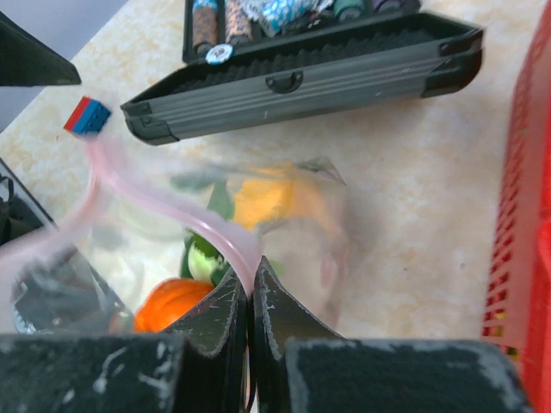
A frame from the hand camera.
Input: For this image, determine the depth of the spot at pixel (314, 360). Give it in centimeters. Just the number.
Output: 3.3
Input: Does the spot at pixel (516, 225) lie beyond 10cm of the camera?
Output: yep
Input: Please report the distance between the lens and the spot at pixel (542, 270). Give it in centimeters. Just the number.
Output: 18.6
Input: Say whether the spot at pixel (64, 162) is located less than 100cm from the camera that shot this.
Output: yep
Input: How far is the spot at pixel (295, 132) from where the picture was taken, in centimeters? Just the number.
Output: 52.0
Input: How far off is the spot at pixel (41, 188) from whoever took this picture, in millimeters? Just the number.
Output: 593
